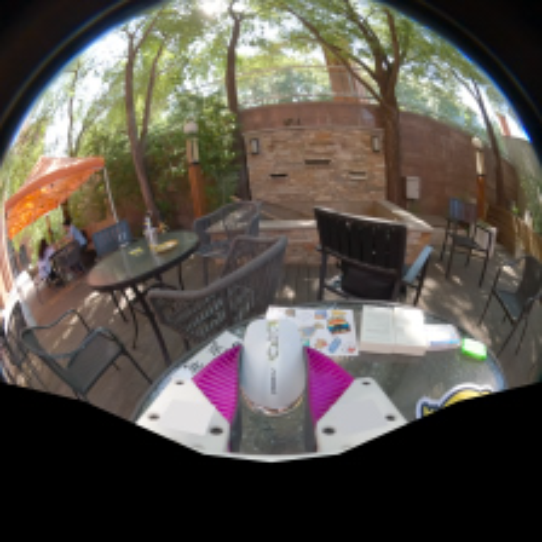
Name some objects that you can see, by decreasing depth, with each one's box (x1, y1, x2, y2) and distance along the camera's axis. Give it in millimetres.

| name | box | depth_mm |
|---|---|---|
| gray wicker chair | [194, 201, 261, 286] | 2628 |
| lamp post | [184, 119, 206, 218] | 2619 |
| round glass table | [87, 230, 198, 365] | 957 |
| black metal chair | [315, 208, 433, 305] | 859 |
| gray wicker chair | [148, 235, 288, 348] | 695 |
| sticker sheet | [266, 307, 358, 356] | 434 |
| open white book | [361, 305, 428, 356] | 378 |
| round glass table | [131, 300, 508, 457] | 285 |

